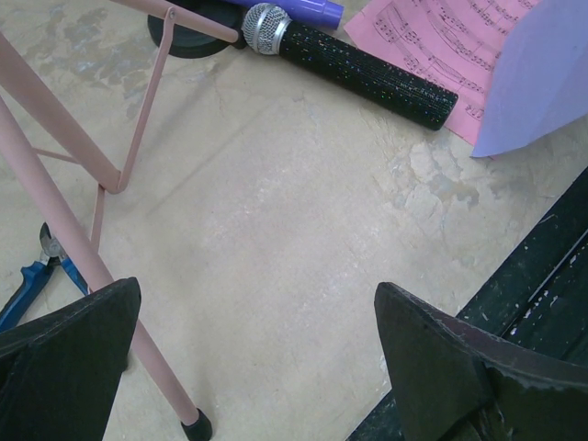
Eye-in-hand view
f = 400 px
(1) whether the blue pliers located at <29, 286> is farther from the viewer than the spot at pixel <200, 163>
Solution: no
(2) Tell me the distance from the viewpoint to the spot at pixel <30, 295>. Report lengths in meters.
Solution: ~0.334 meters
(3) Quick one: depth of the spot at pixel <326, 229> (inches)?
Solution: ~14.7 inches
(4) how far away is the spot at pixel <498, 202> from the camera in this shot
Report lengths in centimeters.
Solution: ~38.4 centimeters
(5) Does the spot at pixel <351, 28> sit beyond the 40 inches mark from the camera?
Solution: no
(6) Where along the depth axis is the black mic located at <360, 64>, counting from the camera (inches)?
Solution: ~15.5 inches
